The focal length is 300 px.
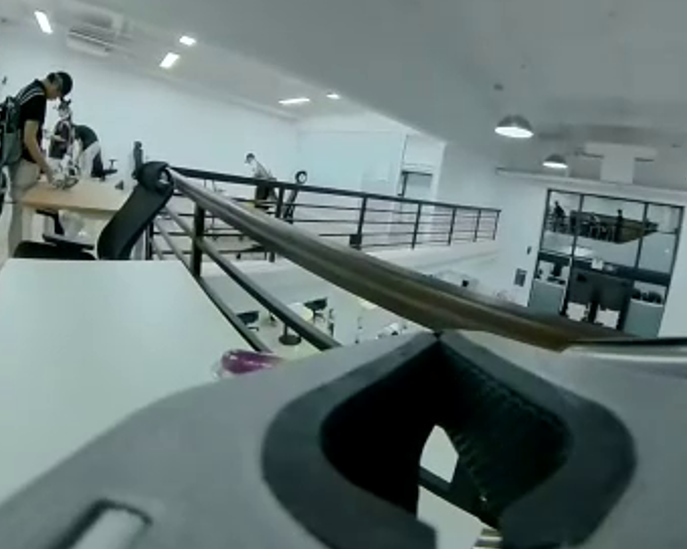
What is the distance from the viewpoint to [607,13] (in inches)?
64.82

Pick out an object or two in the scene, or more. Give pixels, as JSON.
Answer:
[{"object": "eggplant", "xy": [247, 362]}]

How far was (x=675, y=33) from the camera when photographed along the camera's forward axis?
4.377ft

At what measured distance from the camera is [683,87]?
2068 millimetres

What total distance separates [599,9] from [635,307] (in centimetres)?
727.1

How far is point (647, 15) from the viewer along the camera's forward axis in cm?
136.1

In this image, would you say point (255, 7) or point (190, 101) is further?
point (190, 101)

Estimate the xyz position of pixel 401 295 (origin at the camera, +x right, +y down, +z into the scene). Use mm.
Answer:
(98, 39, 539)

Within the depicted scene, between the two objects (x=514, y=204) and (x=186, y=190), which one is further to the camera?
(x=514, y=204)

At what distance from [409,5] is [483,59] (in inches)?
60.67

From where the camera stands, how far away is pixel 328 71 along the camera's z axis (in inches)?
121.99

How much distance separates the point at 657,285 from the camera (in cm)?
513.0

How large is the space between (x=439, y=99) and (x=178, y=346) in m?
4.895

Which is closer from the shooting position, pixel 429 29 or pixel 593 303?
pixel 429 29

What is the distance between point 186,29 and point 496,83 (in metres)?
4.693

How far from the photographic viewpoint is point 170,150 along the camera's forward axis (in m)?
6.658

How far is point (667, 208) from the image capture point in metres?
4.668

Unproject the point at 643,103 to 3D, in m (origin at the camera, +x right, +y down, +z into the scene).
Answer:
(5.045, -2.715, 2.981)
